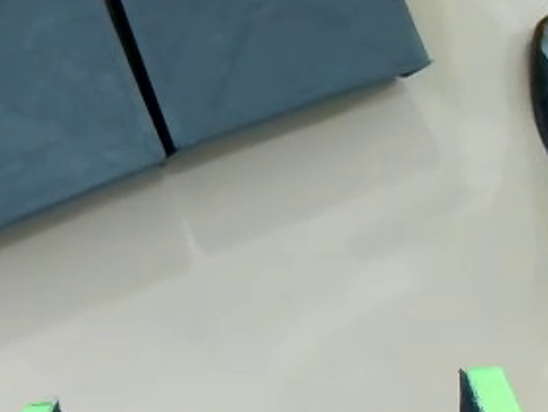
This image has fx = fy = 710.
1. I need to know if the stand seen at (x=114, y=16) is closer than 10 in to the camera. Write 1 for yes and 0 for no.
0
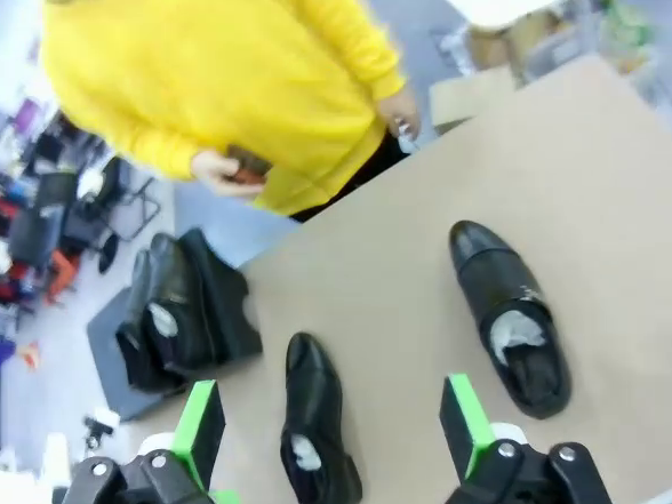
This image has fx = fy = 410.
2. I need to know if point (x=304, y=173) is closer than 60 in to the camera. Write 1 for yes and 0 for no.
1
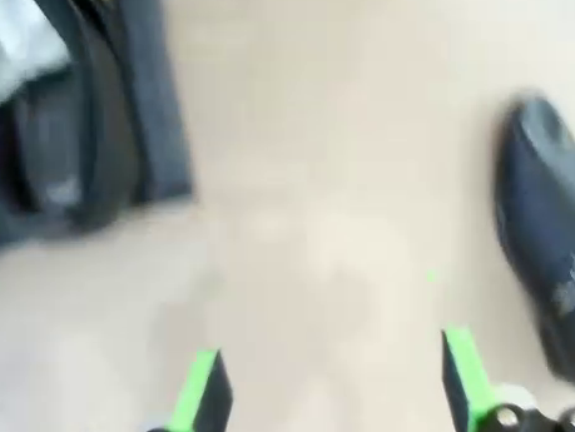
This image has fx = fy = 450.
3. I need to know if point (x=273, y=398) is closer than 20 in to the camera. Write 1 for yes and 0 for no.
1
